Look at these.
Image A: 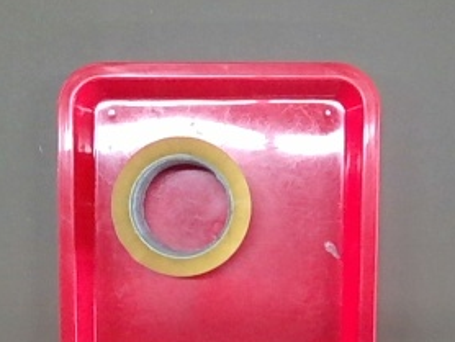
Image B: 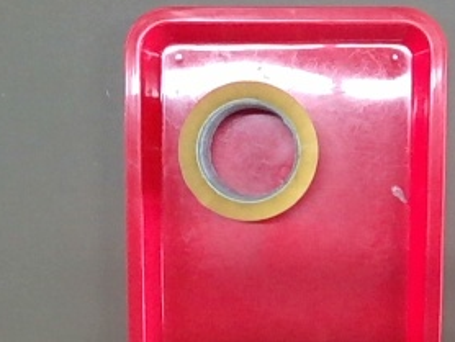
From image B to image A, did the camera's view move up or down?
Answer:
up
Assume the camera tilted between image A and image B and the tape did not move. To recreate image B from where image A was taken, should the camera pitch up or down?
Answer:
down
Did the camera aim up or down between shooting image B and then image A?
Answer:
up
